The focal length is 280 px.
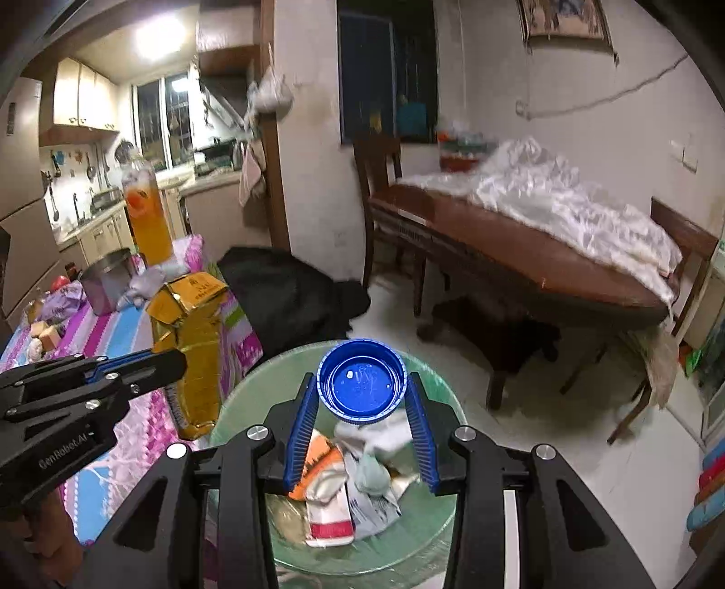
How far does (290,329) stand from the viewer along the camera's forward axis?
1260 mm

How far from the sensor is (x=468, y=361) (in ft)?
4.003

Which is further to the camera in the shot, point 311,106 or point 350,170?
point 350,170

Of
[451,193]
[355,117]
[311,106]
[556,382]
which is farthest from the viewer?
[355,117]

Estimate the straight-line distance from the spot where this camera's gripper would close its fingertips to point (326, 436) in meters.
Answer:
0.242

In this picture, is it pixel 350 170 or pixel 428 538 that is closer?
pixel 428 538

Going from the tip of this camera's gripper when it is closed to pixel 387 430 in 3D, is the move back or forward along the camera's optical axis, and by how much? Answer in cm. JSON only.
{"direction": "forward", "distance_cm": 12.9}

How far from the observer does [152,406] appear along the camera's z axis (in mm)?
237

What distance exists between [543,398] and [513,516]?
548 millimetres

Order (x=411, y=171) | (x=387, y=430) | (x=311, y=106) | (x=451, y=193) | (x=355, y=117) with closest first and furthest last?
1. (x=387, y=430)
2. (x=451, y=193)
3. (x=311, y=106)
4. (x=355, y=117)
5. (x=411, y=171)

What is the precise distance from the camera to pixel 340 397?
0.398 ft

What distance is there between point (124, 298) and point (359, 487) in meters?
0.516

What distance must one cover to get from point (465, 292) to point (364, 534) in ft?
5.412

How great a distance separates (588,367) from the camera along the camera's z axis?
3.518 ft

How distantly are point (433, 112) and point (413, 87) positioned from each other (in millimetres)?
253

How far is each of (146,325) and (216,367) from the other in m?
0.324

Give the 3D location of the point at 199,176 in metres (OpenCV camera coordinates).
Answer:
(-1.278, -1.047, 1.730)

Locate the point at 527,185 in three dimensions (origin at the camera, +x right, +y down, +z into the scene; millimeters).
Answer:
(579, -435, 779)

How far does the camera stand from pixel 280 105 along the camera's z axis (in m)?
1.065

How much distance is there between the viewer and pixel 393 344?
1367 mm

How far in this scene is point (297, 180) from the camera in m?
1.367

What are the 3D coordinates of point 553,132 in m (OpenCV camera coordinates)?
(1.093, -1.013, 1.060)

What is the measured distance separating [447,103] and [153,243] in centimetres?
203.5

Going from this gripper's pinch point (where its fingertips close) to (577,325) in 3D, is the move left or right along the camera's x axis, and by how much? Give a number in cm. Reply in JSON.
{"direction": "right", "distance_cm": 38.6}

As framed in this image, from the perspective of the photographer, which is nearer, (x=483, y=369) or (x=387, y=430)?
(x=387, y=430)

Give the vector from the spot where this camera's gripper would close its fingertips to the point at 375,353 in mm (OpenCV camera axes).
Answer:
(5, -16, 2)

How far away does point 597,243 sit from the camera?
0.493 metres
